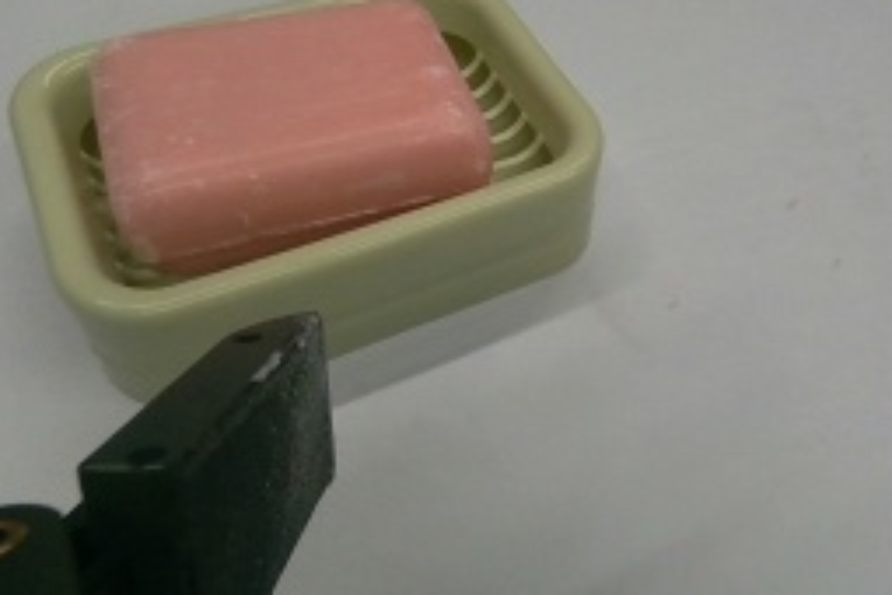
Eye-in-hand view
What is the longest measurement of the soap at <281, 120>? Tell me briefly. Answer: I make the soap at <281, 120> about 3 inches.
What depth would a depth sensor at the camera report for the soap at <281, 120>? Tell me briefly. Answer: 6 inches from the camera.
